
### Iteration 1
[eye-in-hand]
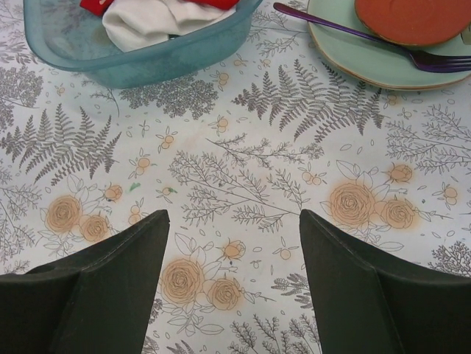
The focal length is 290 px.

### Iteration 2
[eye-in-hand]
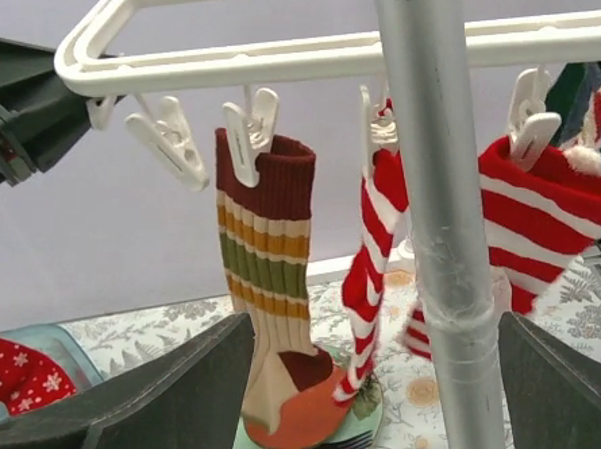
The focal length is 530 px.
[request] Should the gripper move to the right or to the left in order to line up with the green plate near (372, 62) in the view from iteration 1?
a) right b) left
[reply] a
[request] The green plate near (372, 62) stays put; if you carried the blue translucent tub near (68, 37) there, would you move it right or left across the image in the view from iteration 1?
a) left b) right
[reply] b
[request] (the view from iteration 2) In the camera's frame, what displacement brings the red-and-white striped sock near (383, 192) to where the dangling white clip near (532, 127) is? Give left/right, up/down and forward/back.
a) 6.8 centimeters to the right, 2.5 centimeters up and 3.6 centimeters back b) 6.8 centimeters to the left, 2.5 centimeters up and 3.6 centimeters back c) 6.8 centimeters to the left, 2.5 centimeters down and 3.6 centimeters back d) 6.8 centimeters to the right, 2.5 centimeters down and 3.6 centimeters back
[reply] a
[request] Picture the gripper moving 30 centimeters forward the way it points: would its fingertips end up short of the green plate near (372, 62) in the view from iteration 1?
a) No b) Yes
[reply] a
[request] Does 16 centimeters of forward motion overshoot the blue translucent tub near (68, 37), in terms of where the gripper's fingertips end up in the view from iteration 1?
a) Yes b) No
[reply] b
